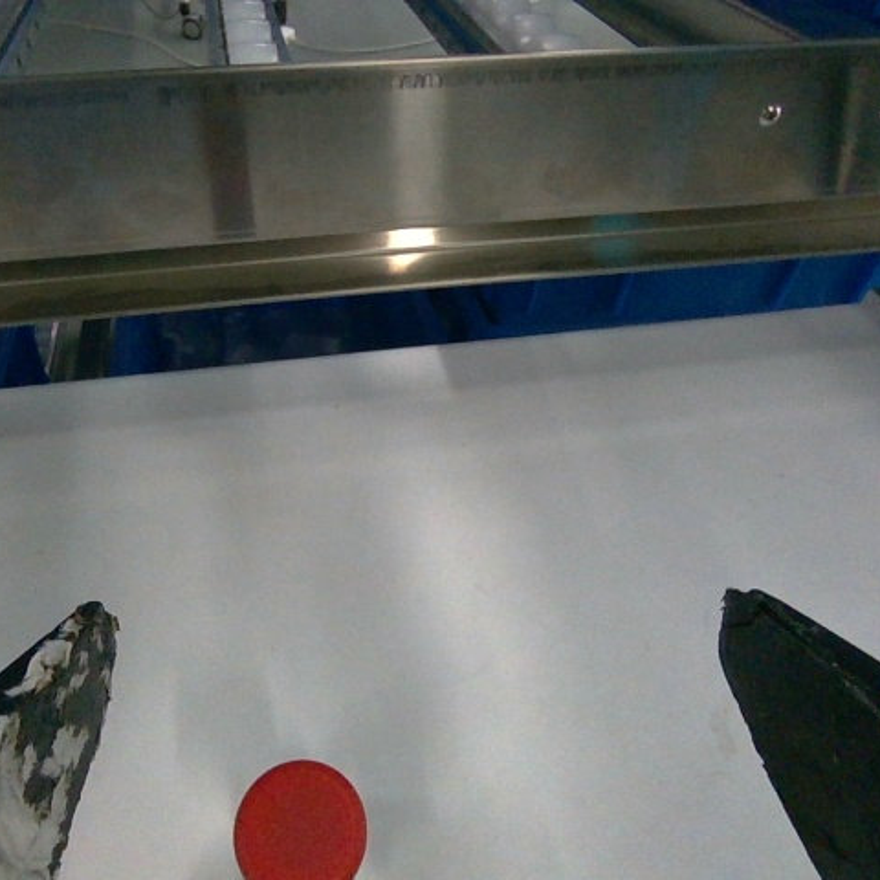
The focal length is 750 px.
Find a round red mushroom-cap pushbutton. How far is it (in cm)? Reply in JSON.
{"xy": [301, 814], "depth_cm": 20.8}
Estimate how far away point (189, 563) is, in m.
0.337
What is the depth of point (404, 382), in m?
0.405
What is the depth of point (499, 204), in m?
0.310
